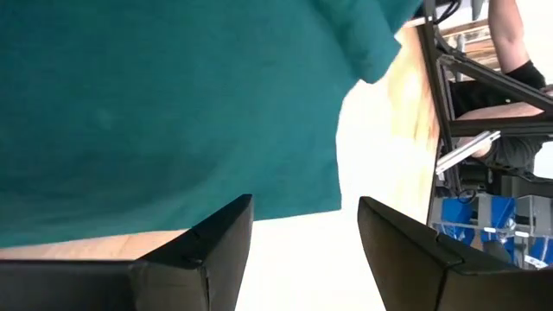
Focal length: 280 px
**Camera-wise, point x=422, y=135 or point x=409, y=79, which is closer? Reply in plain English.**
Between point x=422, y=135 and point x=409, y=79, the lens is nearest to point x=409, y=79.

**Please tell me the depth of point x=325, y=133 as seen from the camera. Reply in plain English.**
Point x=325, y=133 has a depth from the camera of 20.8 centimetres.

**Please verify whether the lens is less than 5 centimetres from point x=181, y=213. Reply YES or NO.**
NO

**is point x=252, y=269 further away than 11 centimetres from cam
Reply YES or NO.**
YES

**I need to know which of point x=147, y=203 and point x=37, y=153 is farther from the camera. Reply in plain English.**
Comparing point x=37, y=153 and point x=147, y=203, the more distant object is point x=147, y=203.

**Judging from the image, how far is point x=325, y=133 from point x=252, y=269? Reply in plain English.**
Point x=325, y=133 and point x=252, y=269 sit about 10.7 centimetres from each other.

